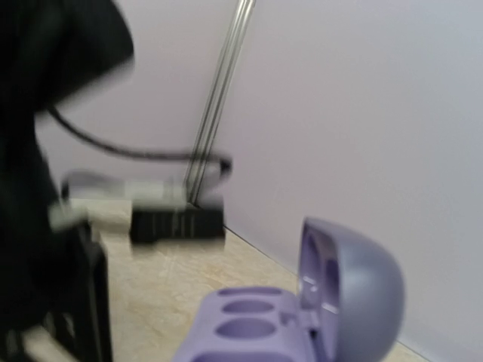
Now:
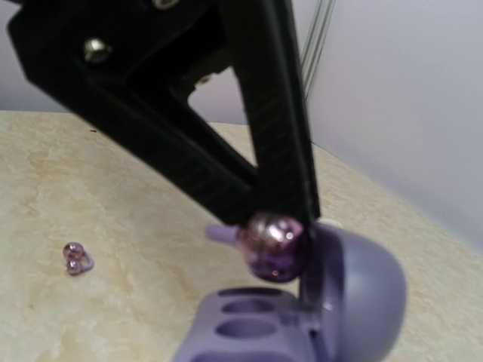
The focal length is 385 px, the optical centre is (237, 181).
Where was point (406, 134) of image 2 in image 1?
[297, 209]
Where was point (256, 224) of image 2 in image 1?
out of view
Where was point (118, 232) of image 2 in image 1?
hidden
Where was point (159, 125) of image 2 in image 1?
moved
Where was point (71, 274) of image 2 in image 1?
out of view
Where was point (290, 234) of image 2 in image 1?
out of view
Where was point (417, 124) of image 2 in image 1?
[307, 199]
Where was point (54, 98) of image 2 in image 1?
moved
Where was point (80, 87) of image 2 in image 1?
moved
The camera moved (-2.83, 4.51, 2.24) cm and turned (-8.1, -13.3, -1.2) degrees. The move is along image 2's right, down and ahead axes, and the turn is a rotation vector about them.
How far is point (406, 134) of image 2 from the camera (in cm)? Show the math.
Same point in image 1: (297, 209)
Lens distortion: too large to triangulate
Depth by eye ≈ 70.0 cm
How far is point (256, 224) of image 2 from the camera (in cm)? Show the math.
Same point in image 1: out of view, so can't triangulate
Depth by eye ≈ 8.8 cm
